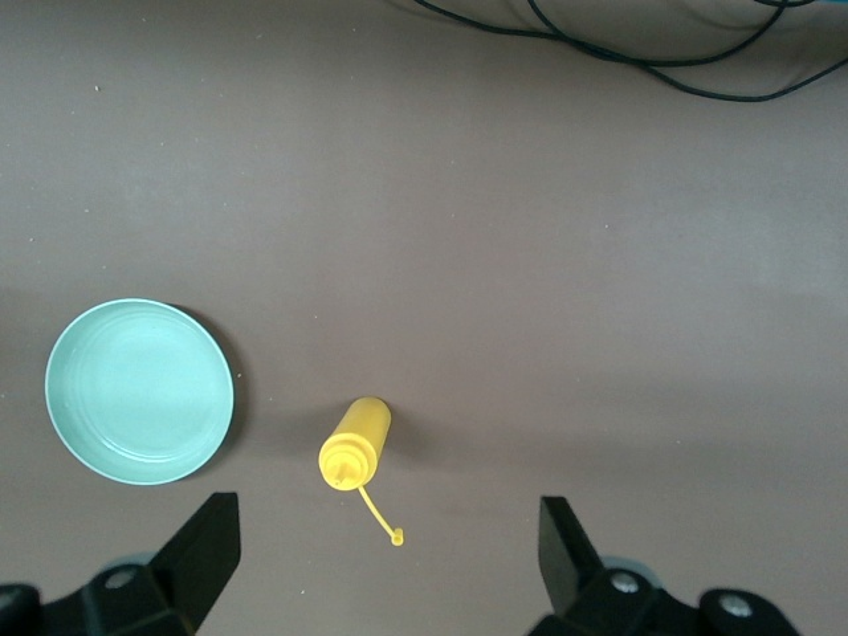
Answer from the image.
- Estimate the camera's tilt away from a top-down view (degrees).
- About 6 degrees
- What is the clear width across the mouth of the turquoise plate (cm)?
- About 18.8 centimeters
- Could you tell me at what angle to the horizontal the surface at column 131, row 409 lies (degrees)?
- About 1 degree
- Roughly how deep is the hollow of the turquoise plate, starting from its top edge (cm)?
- About 2.0 centimeters
